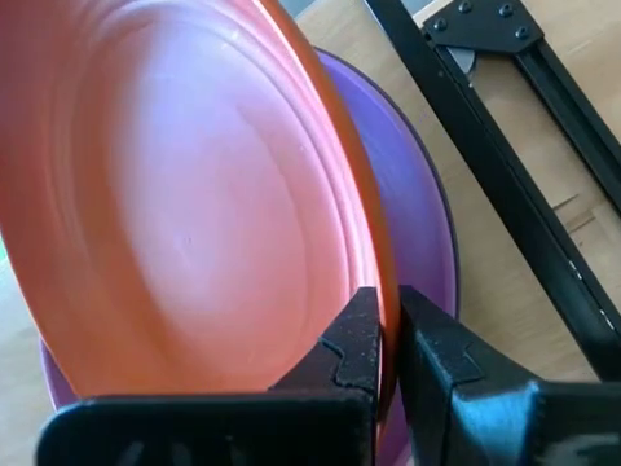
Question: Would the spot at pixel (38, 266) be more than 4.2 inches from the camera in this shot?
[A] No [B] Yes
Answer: B

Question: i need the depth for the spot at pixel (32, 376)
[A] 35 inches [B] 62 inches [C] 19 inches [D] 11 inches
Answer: D

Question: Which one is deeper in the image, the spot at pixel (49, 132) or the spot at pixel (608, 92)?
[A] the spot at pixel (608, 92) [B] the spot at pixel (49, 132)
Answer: A

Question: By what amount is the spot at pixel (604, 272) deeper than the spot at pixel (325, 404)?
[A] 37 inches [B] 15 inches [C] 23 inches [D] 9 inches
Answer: D

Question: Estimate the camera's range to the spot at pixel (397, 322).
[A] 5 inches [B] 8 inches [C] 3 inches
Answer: C

